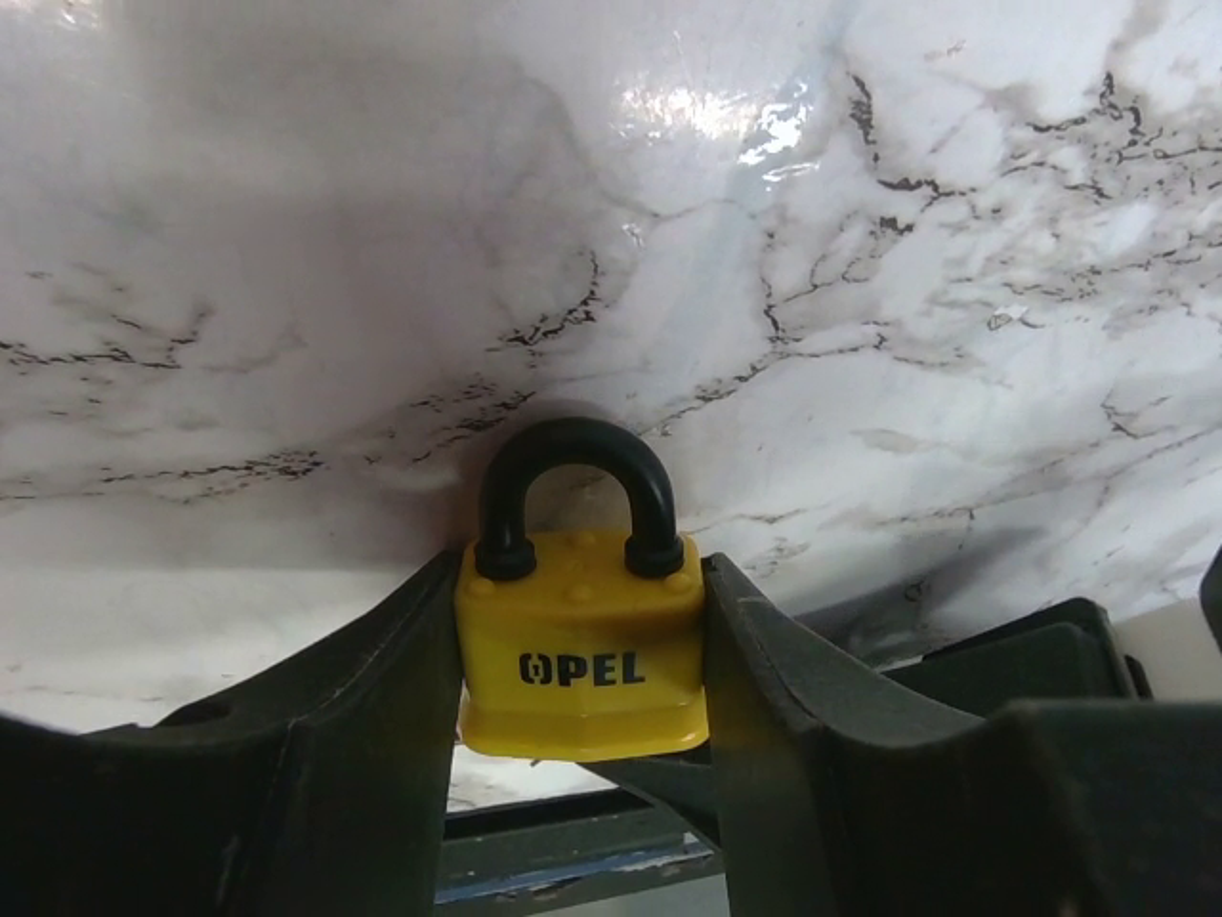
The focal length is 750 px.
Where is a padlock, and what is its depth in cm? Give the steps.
Position in the image: (579, 621)
Endpoints: (456, 593), (703, 586)
Apparent size = √((703 − 456)² + (593 − 586)²) = 247 px
Actual size ≈ 4.2 cm
Depth = focal length × actual size / apparent size = 750 × 4.2 / 247 = 12.8 cm
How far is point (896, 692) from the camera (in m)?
0.08
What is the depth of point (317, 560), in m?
0.14
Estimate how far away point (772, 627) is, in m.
0.10
